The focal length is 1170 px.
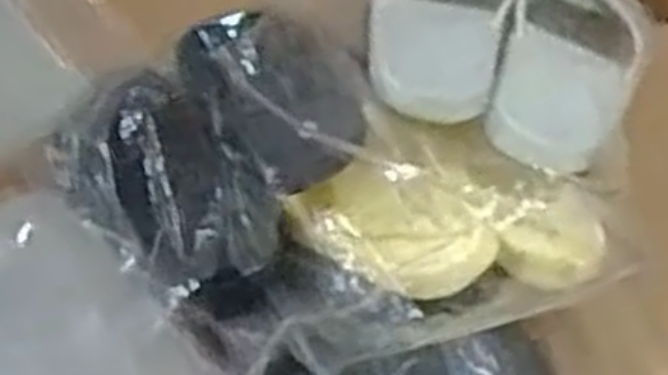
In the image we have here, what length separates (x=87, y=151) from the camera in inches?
32.27

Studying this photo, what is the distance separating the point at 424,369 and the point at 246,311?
4.89 inches

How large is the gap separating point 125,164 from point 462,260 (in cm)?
24.4

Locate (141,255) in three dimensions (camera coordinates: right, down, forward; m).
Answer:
(-0.130, 0.046, 0.787)

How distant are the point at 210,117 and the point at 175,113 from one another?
0.024m

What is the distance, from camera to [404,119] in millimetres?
791

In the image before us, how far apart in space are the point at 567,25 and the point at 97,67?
0.382 meters

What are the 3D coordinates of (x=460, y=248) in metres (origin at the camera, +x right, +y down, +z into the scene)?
(0.078, 0.037, 0.732)

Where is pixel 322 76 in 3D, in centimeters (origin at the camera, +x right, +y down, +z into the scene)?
(-0.8, -7.2, 75.5)

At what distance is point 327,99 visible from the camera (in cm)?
75.2

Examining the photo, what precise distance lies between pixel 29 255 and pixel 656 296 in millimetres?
505

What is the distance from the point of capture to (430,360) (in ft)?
2.336

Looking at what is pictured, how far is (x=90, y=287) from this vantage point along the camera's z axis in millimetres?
785

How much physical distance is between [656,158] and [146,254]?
431mm

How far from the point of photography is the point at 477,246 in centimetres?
73.5

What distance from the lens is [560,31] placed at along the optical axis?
87.1 centimetres

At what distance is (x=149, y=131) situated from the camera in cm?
77.5

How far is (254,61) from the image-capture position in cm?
82.3
